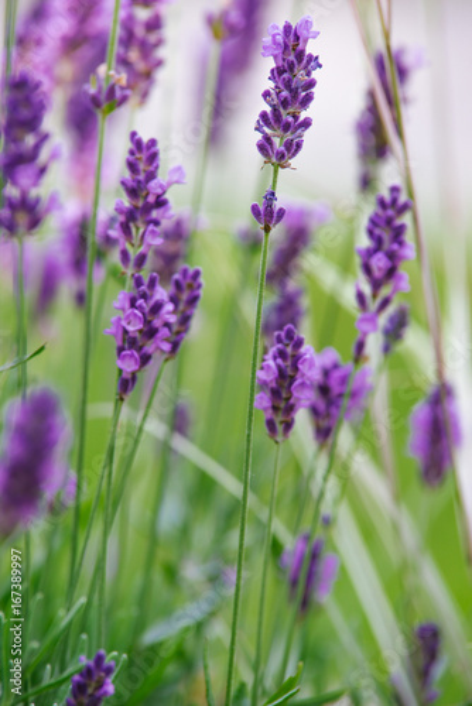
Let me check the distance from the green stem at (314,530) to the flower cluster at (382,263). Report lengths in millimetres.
77 mm.
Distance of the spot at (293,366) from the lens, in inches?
12.3 in.
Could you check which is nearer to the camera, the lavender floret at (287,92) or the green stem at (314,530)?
The lavender floret.
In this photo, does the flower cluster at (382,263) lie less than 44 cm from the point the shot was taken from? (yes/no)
Yes.
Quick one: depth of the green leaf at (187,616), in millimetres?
413 mm.
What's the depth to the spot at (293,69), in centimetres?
29.6 cm.
